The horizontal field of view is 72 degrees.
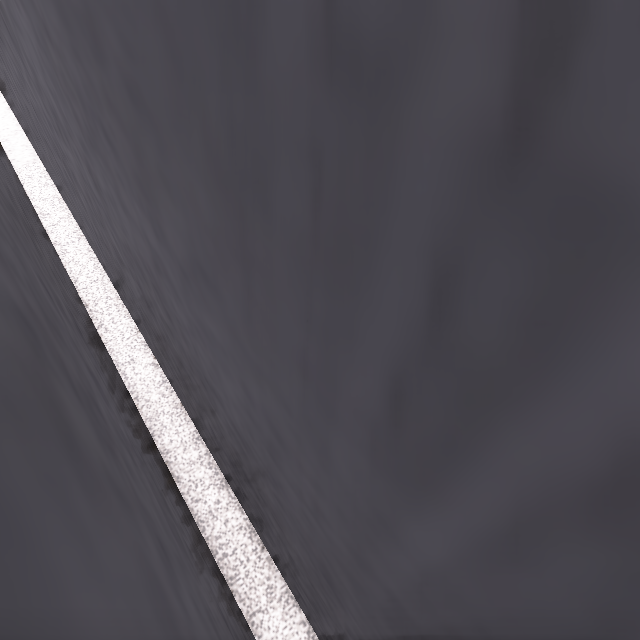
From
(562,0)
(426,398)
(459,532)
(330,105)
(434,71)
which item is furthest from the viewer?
(459,532)

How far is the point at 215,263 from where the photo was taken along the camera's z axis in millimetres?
325

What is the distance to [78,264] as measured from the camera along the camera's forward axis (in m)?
1.71

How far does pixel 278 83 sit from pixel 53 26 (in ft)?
1.41

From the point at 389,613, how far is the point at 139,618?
0.899 ft

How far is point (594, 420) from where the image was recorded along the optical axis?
105 millimetres

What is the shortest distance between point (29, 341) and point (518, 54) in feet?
0.77

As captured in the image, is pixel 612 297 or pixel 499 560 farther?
pixel 499 560

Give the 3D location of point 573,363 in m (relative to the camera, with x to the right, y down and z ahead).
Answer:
(0.060, 0.010, 0.103)

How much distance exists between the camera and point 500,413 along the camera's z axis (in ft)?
0.44

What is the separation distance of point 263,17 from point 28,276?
0.32 m

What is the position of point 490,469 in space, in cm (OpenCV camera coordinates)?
(5.9, 5.1, 15.0)

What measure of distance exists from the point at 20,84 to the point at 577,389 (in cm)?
141.1

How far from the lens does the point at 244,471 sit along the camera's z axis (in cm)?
76.9

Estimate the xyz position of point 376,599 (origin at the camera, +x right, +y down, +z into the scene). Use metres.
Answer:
(0.048, 0.239, 0.373)

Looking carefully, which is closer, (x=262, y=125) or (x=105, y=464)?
(x=262, y=125)

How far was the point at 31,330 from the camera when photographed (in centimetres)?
24.0

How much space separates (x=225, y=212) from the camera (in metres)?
0.26

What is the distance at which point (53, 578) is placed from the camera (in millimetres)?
99

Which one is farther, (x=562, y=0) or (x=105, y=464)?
(x=105, y=464)

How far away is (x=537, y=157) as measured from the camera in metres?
0.09

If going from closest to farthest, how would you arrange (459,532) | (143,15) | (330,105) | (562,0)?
1. (562,0)
2. (330,105)
3. (459,532)
4. (143,15)

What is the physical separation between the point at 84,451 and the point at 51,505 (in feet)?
0.31
